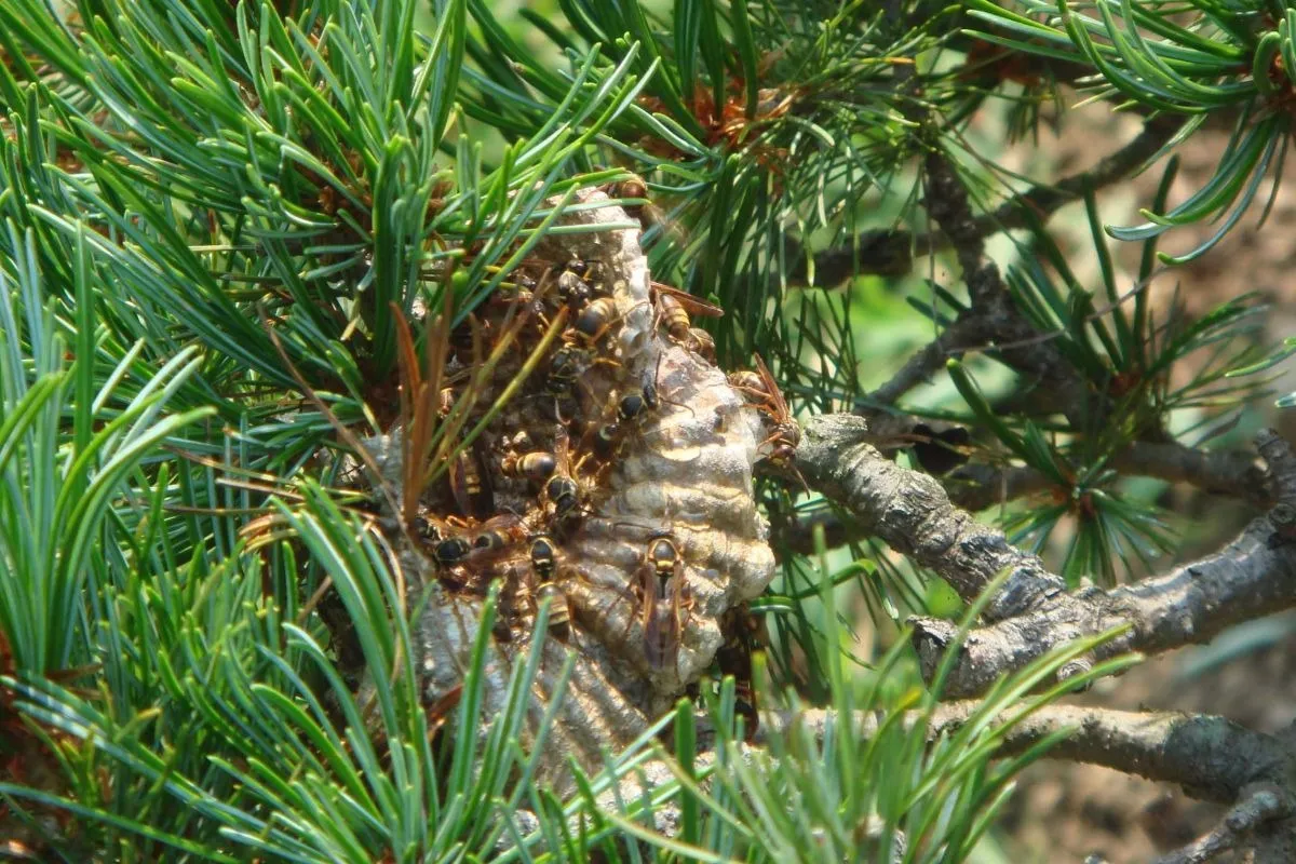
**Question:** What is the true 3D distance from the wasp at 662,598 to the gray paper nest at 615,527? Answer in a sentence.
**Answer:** The distance is about 1.4 cm.

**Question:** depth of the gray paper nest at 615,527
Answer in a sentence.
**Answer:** It's roughly 25.9 cm from the lens.

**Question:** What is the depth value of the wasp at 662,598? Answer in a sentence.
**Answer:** It's 25.0 cm away.

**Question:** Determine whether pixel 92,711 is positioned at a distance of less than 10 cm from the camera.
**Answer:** no

